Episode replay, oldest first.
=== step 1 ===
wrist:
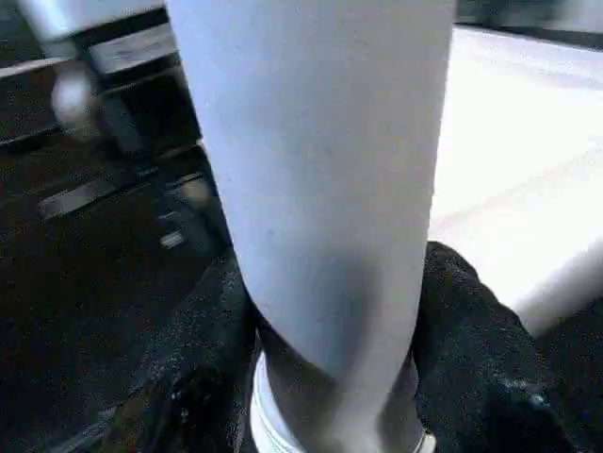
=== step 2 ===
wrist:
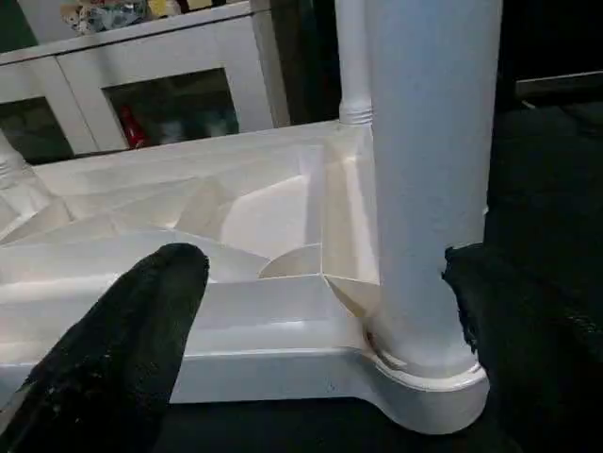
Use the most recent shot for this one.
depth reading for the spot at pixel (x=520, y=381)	7.5cm
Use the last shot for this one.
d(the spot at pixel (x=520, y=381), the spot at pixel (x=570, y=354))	1.3cm
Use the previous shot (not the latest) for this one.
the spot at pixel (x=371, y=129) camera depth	5.2cm
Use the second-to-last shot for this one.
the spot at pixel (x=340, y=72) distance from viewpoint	4.8cm
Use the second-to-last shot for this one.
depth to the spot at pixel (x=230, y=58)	4.9cm
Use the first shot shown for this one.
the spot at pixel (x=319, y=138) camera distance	5.2cm
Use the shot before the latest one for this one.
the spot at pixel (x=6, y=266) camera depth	28.7cm
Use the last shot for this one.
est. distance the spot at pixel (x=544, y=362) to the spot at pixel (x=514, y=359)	0.7cm
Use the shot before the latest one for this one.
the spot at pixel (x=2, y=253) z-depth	29.9cm
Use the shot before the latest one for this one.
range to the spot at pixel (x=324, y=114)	5.0cm
